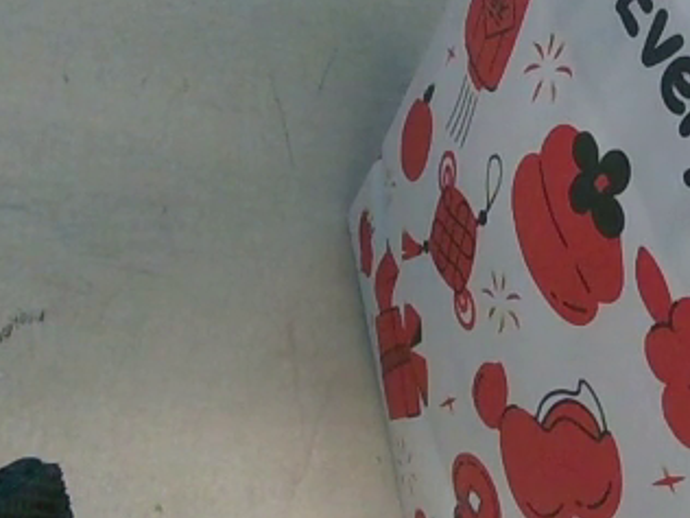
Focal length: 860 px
farther target (pixel (503, 484), the bag at (664, 269)): pixel (503, 484)
line length the bag at (664, 269) to pixel (647, 396): 3.5 cm
straight-line distance pixel (503, 484) to pixel (186, 167): 23.2 cm
z offset pixel (186, 167) from pixel (647, 396): 22.0 cm
